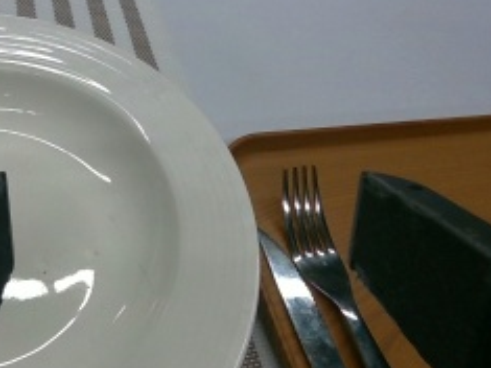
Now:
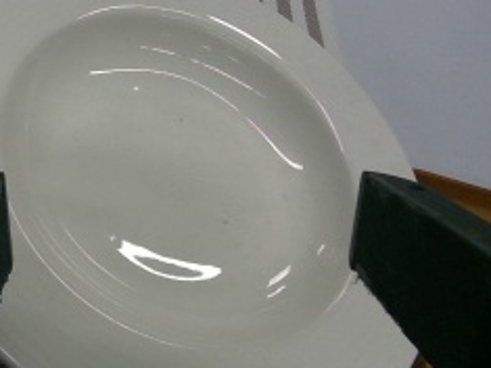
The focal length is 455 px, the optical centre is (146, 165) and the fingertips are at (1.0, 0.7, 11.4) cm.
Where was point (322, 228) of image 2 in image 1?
[152, 242]
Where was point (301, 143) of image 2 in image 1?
[111, 152]
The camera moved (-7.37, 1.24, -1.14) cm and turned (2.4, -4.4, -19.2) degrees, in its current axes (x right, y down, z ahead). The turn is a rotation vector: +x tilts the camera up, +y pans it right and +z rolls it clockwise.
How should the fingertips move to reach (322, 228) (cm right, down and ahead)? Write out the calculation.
Match in image 1: (152, 242)
Lens distortion: small
With the camera's turn undone = (152, 242) rotated by (-2.4, 4.4, 19.2) degrees = (157, 265)
Disparity in x = 157 − 322 = -165 px
Pixels from centre = 157 − 146 = 11 px
Depth = (focal length × move right − pixels from centre × move ahead) / disparity = (455 × (-7.37) − 11 × (-1.14)) / (-165) = (-3353.35 − (-12.54)) / (-165) = -3340.81 / (-165) = 20.2 cm
Right of the camera = (x − centre x) × depth / focal length = (322 − 146) × 20.2 / 455 = 7.8 cm
Down from the camera = (y − centre y) × depth / focal length = (228 − 165) × 20.2 / 455 = 2.8 cm
From the fingertips = (right, down, depth) − fingertips = (7.8, 2.8, 20.2) − (1.0, 0.7, 11.4) = (6.8, 2.1, 8.8) cm
If I closed now, would that point be between the fingertips? no
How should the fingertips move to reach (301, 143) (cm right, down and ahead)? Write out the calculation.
Match in image 1: (111, 152)
Lens distortion: small
With the camera's turn undone = (111, 152) rotated by (-2.4, 4.4, 19.2) degrees = (148, 166)
Disparity in x = 148 − 301 = -153 px
Pixels from centre = 148 − 146 = 2 px
Depth = (focal length × move right − pixels from centre × move ahead) / disparity = (455 × (-7.37) − 2 × (-1.14)) / (-153) = (-3353.35 − (-2.28)) / (-153) = -3351.07 / (-153) = 21.9 cm
Right of the camera = (x − centre x) × depth / focal length = (301 − 146) × 21.9 / 455 = 7.5 cm
Down from the camera = (y − centre y) × depth / focal length = (143 − 165) × 21.9 / 455 = -1.1 cm
From the fingertips = (right, down, depth) − fingertips = (7.5, -1.1, 21.9) − (1.0, 0.7, 11.4) = (6.5, -1.8, 10.5) cm
If I closed now, would that point be between the fingertips? no
